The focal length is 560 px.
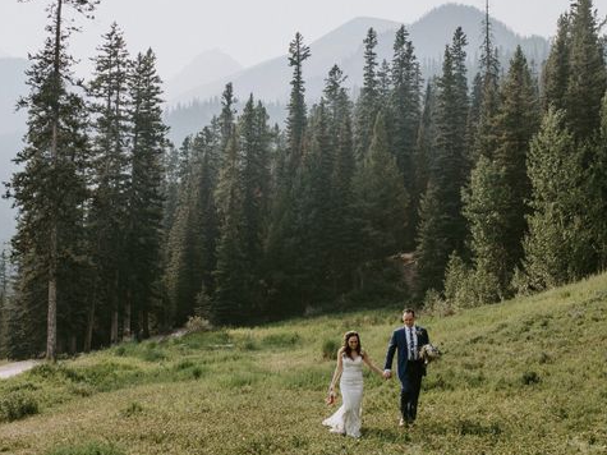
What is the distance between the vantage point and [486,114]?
2165 inches

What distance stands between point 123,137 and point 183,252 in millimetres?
20076

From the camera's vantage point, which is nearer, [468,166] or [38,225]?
[38,225]

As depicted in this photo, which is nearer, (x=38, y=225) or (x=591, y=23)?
(x=38, y=225)

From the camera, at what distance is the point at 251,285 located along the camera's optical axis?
192 ft

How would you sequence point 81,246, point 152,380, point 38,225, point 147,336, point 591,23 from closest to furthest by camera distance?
point 152,380 → point 38,225 → point 81,246 → point 147,336 → point 591,23

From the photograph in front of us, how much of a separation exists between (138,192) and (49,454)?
3889 centimetres

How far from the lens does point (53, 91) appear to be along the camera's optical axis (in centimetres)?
3037

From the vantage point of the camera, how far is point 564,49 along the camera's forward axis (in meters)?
56.7

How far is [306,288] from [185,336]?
65.6 feet

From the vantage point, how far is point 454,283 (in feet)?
132

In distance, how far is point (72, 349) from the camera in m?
47.6

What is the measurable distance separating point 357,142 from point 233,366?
5843cm

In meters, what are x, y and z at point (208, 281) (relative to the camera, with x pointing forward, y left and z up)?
(65.20, 11.05, -6.34)

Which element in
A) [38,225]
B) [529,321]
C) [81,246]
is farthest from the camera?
[81,246]

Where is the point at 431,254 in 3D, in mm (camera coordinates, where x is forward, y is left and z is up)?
(52975, -12097, -2603)

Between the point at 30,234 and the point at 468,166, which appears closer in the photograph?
the point at 30,234

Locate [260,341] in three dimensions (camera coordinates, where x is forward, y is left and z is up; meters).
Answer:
(35.57, 2.77, -7.28)

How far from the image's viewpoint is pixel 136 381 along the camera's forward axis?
24.1 m

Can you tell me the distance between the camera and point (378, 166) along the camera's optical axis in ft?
205

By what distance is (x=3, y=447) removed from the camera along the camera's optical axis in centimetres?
1331

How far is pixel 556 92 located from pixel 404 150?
82.9ft

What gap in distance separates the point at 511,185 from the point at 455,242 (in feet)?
34.8
